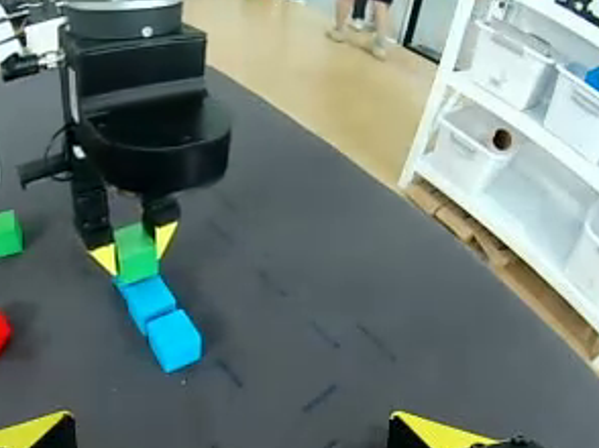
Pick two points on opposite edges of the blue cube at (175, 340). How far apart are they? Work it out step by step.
Actual span: about 4.0 cm
Edge pixels: (163, 317), (188, 366)
Span in pixels = sqrt((188 - 163)^2 + (366 - 317)^2) = 55 px
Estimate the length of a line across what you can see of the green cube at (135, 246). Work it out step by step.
Actual span: about 4.4 cm
Edge pixels: (134, 225), (138, 282)
Span in pixels = sqrt((138 - 134)^2 + (282 - 225)^2) = 57 px
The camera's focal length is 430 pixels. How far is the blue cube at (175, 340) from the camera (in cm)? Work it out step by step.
Depth = focal length * actual span / span in pixels = 430 * 4.0 / 55 = 31.3 cm
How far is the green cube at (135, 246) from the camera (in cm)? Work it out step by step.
Depth = focal length * actual span / span in pixels = 430 * 4.4 / 57 = 33.2 cm
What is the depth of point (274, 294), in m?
0.373
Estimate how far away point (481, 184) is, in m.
1.431
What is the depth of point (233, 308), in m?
0.359
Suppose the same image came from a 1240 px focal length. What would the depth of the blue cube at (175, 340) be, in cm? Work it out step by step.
Depth = focal length * actual span / span in pixels = 1240 * 4.0 / 55 = 90.2 cm
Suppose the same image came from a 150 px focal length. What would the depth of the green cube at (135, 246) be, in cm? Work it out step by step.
Depth = focal length * actual span / span in pixels = 150 * 4.4 / 57 = 11.6 cm
